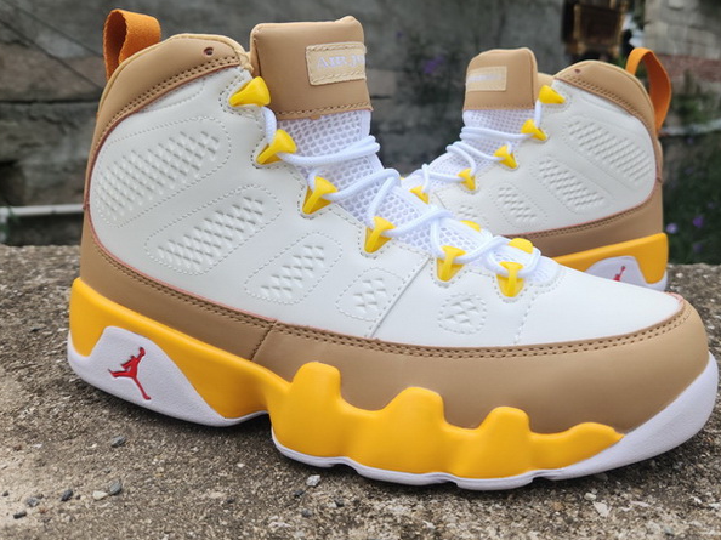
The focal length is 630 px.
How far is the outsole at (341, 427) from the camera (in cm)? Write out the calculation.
Edge pixels: (66, 346), (704, 424)
Real size ~ 29.4 cm
Size in the image = sqrt((704 - 66)**2 + (424 - 346)**2) = 643 px
Depth = focal length * real size / size in the image = 630 * 29.4 / 643 = 28.8 cm
